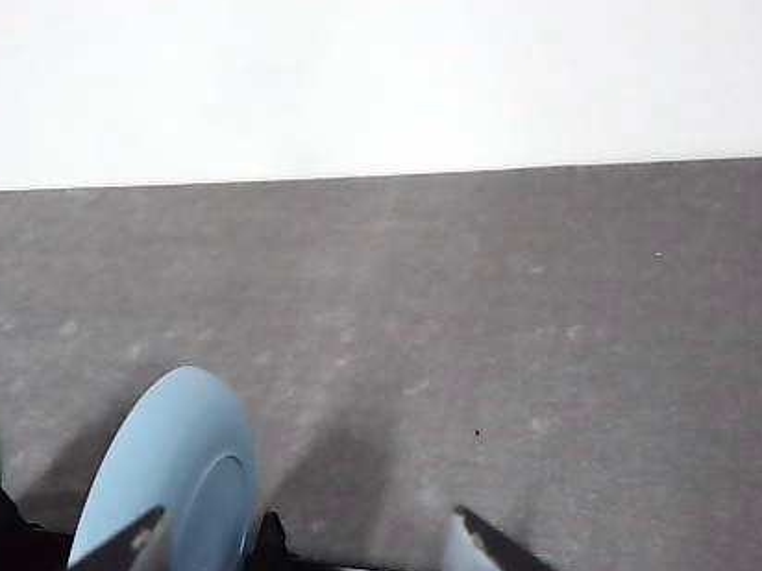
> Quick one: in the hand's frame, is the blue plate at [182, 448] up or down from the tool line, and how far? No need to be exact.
down 9 cm
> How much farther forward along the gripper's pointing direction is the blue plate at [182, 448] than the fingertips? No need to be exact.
21 cm
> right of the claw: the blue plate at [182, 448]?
no
